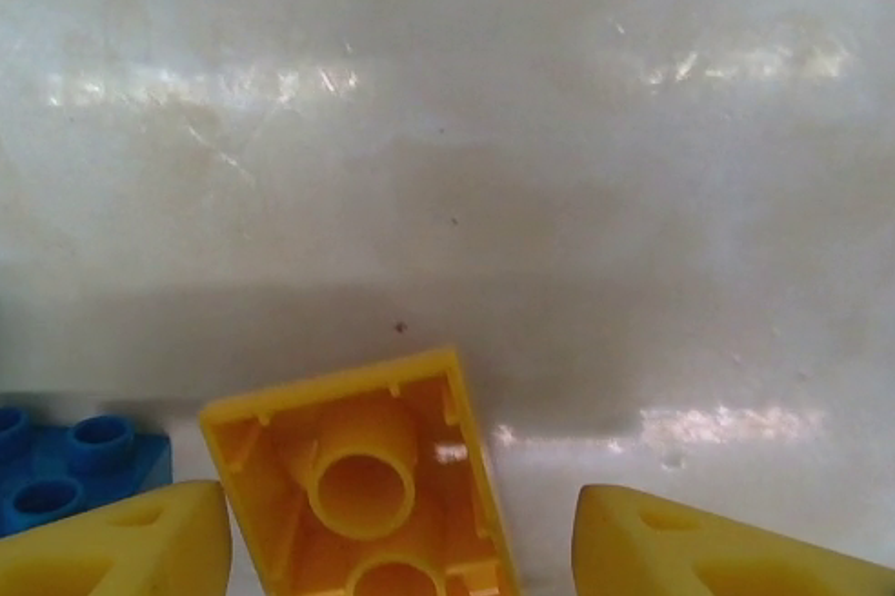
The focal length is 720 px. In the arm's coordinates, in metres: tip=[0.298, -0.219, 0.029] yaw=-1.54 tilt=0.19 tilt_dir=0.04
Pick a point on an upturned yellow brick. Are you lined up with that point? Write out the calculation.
Upturned yellow brick: pixel (381, 540)
Where the gripper would land: (401, 517)
Gap right in the picture ~ -0.003 m
Gap up in the picture ~ -0.003 m
Picture right, in the arm's axes = (cos(yaw), sin(yaw)) = (cos(-1.54), sin(-1.54)) = (0.031, -1.000)
Picture up, in the arm's axes = (-sin(yaw), cos(yaw)) = (1.000, 0.031)
Move = gap right * picture right + gap up * picture up = -0.003 * (0.031, -1.000) + (-0.003) * (1.000, 0.031) = (-0.003, 0.003) m
New position = tip + move = (0.298, -0.219) + (-0.003, 0.003) = (0.295, -0.216) m
Length of the move = sqrt((-0.003)**2 + 0.003**2) = 0.004 m
Lined up (within 0.02 m)? 0.004 < 0.02, so yes
